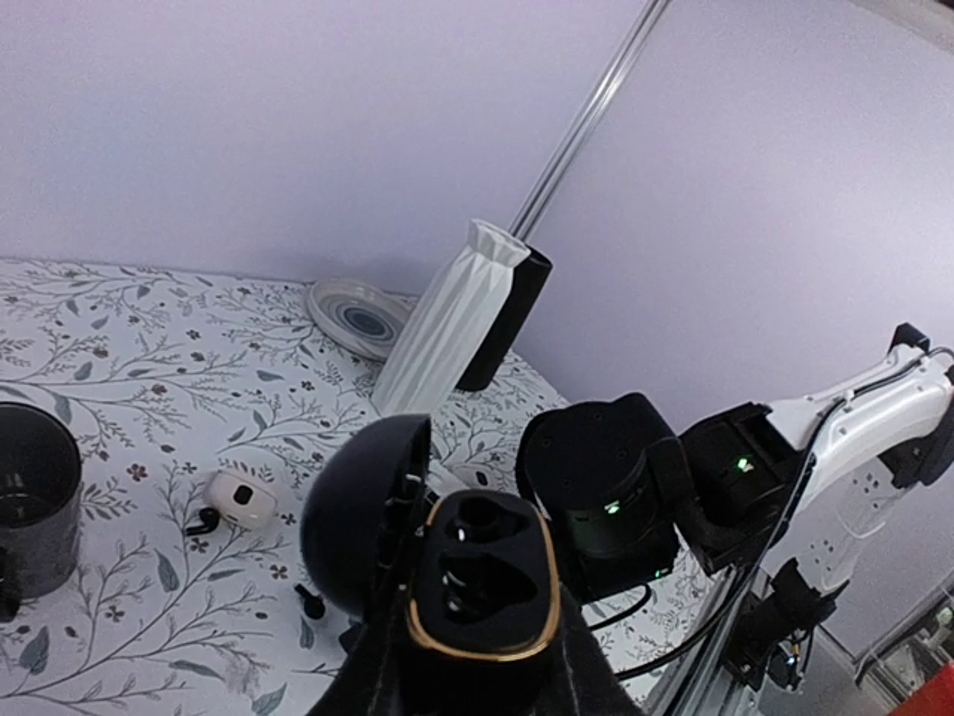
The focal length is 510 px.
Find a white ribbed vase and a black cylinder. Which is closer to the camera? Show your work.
White ribbed vase: at (452, 319), depth ≈ 51.3 cm
Black cylinder: at (531, 282), depth ≈ 66.5 cm
Compare the depths: 51.3 < 66.5
Closer: white ribbed vase
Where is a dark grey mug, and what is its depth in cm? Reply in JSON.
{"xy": [40, 463], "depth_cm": 22.8}
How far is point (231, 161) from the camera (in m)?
0.552
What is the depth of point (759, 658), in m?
0.478
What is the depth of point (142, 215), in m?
0.509
